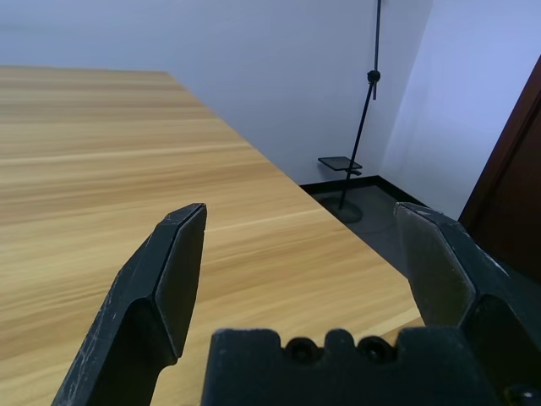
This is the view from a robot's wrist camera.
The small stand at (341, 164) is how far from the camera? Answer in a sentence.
It's 1.93 metres away.
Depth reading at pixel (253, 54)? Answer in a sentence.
I'd say 1.42 metres.
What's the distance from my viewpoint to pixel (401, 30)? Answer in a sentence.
It's 1.77 metres away.
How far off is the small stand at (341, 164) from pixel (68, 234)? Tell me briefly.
approx 1.76 metres
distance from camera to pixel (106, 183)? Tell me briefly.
Depth: 0.38 metres.
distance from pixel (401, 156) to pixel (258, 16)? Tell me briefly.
approx 1.29 metres
